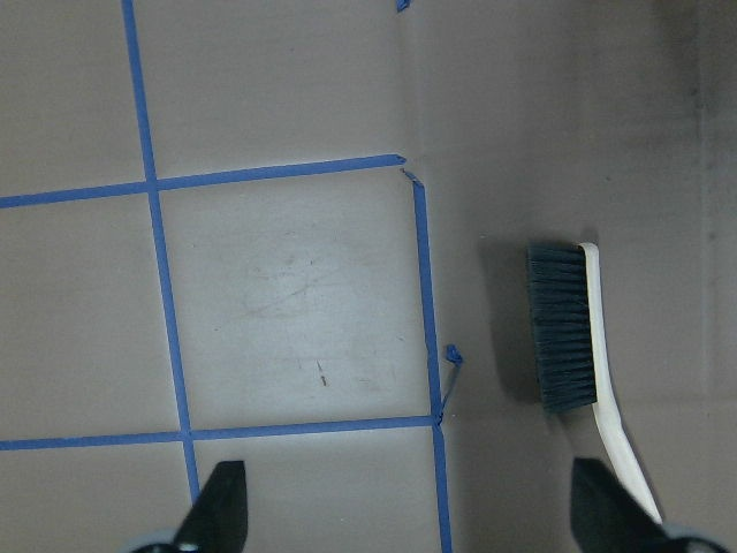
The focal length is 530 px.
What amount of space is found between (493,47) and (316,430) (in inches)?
14.74

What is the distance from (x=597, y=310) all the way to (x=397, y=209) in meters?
0.189

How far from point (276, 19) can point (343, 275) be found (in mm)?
229

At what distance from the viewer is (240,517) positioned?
140 mm

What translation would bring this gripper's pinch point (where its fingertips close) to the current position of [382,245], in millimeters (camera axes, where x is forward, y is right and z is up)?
(317, -2, 87)

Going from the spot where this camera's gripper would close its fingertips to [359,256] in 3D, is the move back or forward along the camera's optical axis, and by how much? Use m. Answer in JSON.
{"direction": "forward", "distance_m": 0.319}

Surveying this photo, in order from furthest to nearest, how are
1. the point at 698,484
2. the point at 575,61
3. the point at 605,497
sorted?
the point at 698,484
the point at 575,61
the point at 605,497

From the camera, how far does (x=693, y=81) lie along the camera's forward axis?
0.440 metres

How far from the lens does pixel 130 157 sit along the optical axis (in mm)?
483

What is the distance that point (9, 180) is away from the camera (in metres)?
0.494

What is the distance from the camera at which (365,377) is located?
49.3 cm

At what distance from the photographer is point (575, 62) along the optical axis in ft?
1.461

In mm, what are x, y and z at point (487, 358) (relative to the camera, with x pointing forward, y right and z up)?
(484, 105, -72)

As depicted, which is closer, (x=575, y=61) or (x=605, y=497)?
(x=605, y=497)

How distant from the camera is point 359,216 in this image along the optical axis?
0.475 m

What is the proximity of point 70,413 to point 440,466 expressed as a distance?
1.183ft

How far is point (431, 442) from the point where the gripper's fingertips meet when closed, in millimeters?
352

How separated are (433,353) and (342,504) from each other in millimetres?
172

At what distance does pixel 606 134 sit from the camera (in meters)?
0.451

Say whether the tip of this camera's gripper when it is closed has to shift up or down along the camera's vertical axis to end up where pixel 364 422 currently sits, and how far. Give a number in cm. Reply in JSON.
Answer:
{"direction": "down", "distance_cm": 7.6}

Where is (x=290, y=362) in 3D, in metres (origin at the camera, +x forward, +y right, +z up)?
(0.497, -0.075, -0.078)

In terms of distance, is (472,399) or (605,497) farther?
(472,399)

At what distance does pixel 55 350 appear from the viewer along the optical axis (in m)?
0.512

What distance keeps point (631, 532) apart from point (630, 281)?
1.306 feet

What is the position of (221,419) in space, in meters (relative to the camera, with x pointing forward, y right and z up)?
(0.509, -0.143, -0.134)

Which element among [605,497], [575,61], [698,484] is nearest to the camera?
[605,497]

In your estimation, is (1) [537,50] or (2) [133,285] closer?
(1) [537,50]
